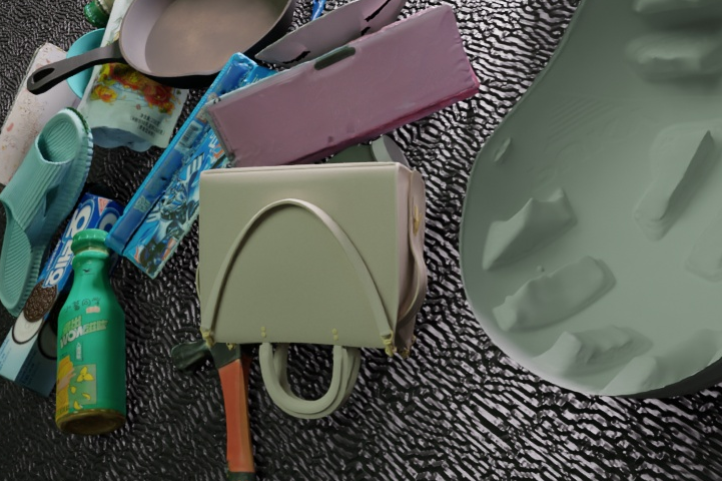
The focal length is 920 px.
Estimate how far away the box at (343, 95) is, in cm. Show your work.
Endpoints: (224, 149), (463, 46)
Real size ≈ 22.9 cm
Apparent size = √((463 - 224)² + (149 - 46)²) = 260 px
Distance from the camera = focal length × real size / apparent size = 920 × 22.9 / 260 = 81.0 cm
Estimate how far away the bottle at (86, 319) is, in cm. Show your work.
Endpoints: (91, 229), (90, 434)
Real size ≈ 20.9 cm
Apparent size = √((91 - 90)² + (434 - 229)²) = 205 px
Distance from the camera = focal length × real size / apparent size = 920 × 20.9 / 205 = 93.8 cm
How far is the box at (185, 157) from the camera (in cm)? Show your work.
Endpoints: (264, 66), (129, 261)
Real size ≈ 24.5 cm
Apparent size = √((264 - 129)² + (261 - 66)²) = 237 px
Distance from the camera = focal length × real size / apparent size = 920 × 24.5 / 237 = 95.1 cm
